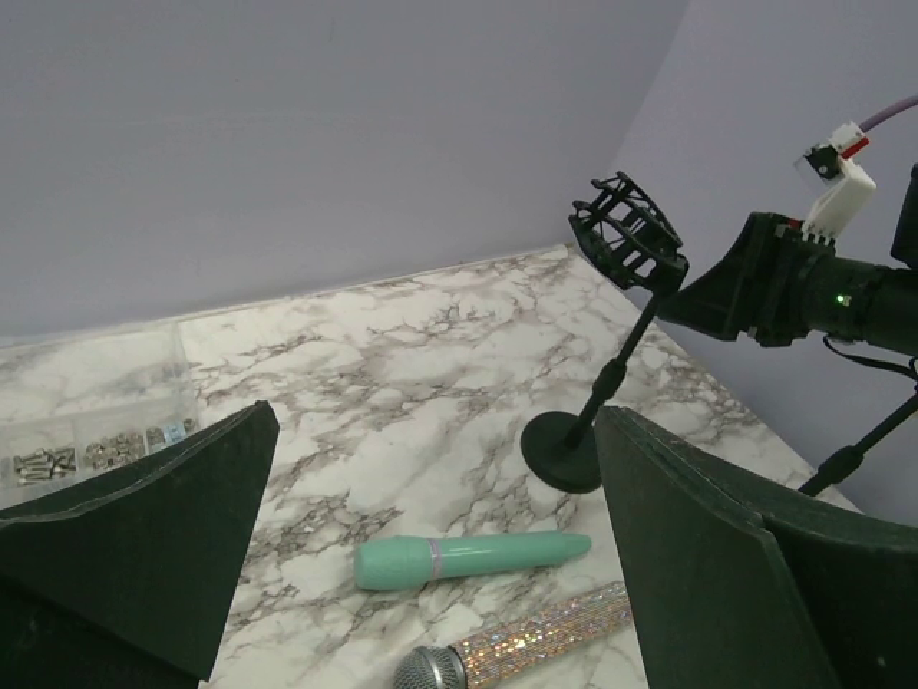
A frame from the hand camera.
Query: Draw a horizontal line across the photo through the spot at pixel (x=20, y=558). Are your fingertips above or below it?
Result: Above.
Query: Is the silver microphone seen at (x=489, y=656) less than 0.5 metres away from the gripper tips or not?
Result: Yes.
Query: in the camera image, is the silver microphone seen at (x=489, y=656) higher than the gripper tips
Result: No.
